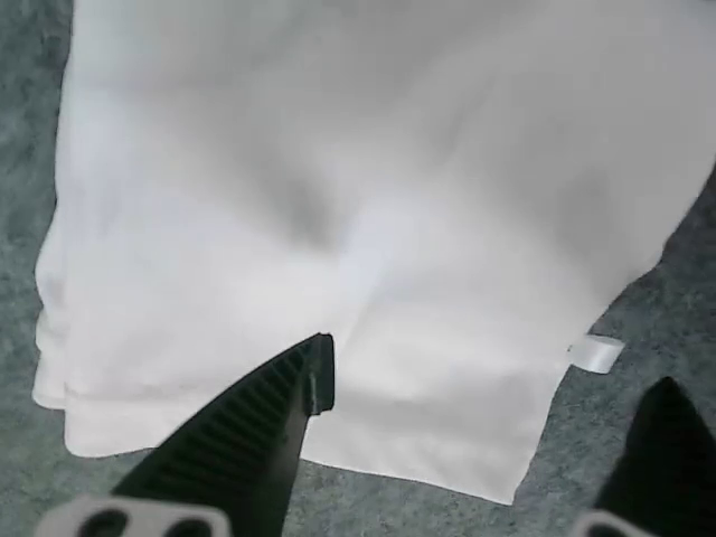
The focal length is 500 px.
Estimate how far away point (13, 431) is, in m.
0.188
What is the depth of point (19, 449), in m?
0.192
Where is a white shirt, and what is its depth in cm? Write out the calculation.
Pixel: (335, 168)
Edge pixels: (40, 252), (661, 252)
Apparent size = 661 - 40 = 621 px
Physical size ≈ 19.4 cm
Depth = focal length × physical size / apparent size = 500 × 19.4 / 621 = 15.6 cm
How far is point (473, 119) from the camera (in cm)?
14.0
